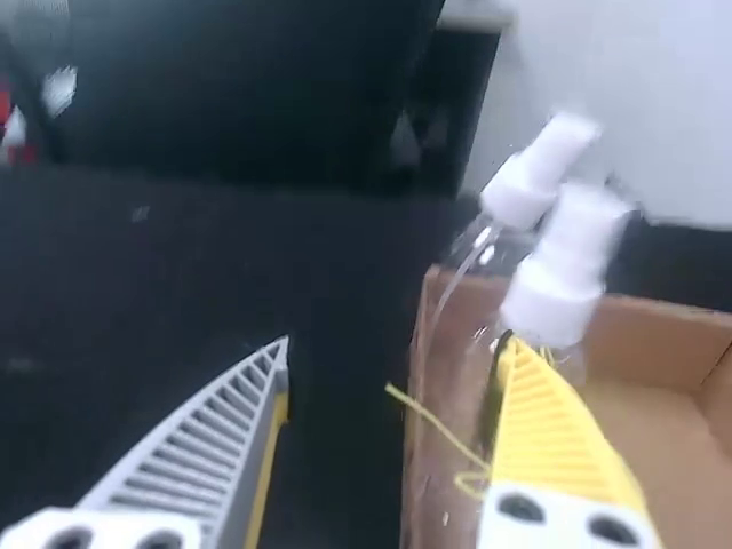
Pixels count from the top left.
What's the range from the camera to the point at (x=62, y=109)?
59.8 cm
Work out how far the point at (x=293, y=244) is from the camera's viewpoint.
36.8 cm
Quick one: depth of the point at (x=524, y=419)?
10.0 cm
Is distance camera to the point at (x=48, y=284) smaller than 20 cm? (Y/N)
N
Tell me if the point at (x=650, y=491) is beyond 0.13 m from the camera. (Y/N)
Y
